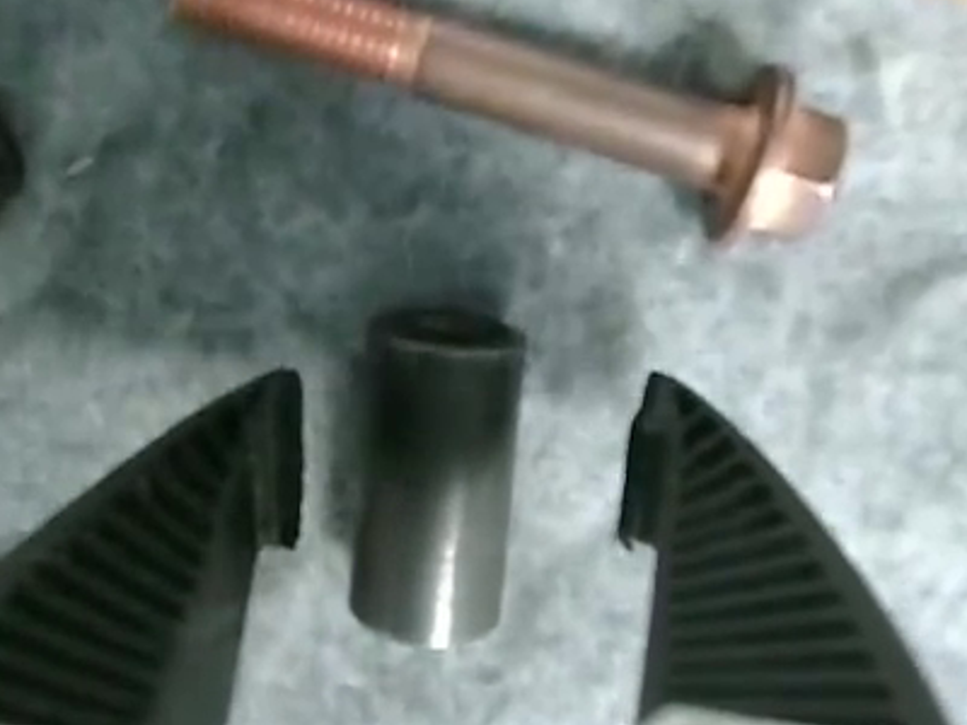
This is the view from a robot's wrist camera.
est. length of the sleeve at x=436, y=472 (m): 0.036
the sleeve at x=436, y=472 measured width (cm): 1.6
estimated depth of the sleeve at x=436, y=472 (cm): 11.5
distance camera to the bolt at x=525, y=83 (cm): 11.4
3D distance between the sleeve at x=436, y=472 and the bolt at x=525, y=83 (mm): 42
